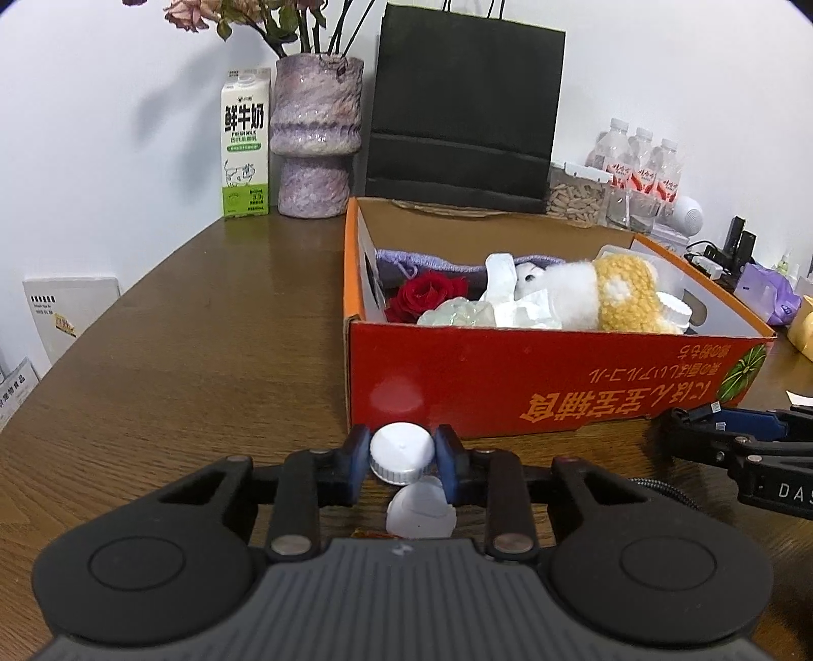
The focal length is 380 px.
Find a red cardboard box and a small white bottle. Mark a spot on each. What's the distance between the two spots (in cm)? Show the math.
Red cardboard box: at (533, 386), depth ≈ 17.2 cm
Small white bottle: at (402, 453), depth ≈ 13.9 cm
Difference in the image plane ≈ 6.5 cm
Depth difference = 17.2 - 13.9 = 3.3 cm
Distance = √(difference in the image plane² + depth difference²) = √(6.5² + 3.3²) = 7.3 cm
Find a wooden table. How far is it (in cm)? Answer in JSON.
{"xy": [203, 344], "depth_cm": 24.5}
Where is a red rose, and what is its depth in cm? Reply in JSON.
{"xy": [427, 293], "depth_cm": 24.2}
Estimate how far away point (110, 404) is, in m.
0.183
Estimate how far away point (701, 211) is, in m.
0.532
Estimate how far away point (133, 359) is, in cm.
22.1
